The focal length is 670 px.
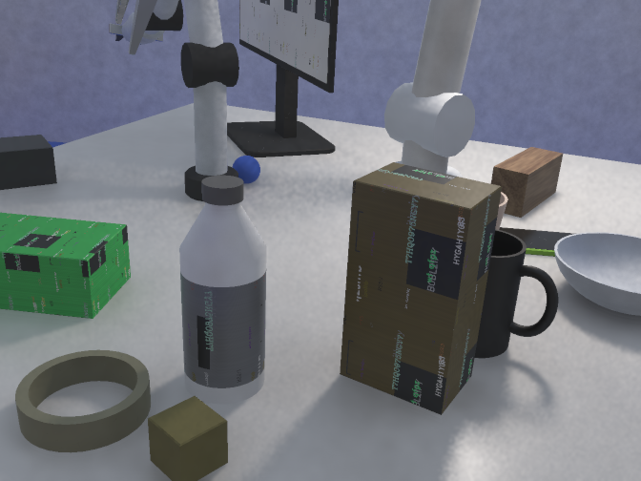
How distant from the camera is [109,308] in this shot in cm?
65.4

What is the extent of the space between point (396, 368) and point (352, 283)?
77 mm

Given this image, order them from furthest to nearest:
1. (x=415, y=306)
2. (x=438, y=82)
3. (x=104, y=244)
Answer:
(x=438, y=82)
(x=104, y=244)
(x=415, y=306)

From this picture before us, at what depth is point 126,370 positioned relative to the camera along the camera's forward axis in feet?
1.753

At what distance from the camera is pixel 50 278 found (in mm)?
623

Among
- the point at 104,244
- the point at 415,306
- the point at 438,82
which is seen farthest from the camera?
the point at 438,82

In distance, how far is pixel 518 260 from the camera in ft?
1.872

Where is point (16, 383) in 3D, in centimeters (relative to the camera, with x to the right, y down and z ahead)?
(-24.2, 11.4, 54.0)

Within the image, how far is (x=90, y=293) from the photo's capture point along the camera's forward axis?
62.4 cm

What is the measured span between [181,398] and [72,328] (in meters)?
0.154

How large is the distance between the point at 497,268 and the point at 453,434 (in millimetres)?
148

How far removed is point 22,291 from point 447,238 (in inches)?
16.00

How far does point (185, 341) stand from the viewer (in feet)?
1.707

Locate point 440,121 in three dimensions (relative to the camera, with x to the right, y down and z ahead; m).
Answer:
(0.167, -0.165, 0.921)

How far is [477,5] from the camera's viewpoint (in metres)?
0.912

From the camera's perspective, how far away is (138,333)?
0.615 m

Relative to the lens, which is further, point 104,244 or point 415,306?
point 104,244

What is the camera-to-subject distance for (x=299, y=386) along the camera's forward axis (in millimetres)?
551

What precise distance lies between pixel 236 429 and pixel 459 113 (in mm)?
607

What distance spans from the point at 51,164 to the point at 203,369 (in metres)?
0.577

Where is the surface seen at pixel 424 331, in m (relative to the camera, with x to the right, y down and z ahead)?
(0.080, 0.070, 0.506)

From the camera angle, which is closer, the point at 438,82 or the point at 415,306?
the point at 415,306
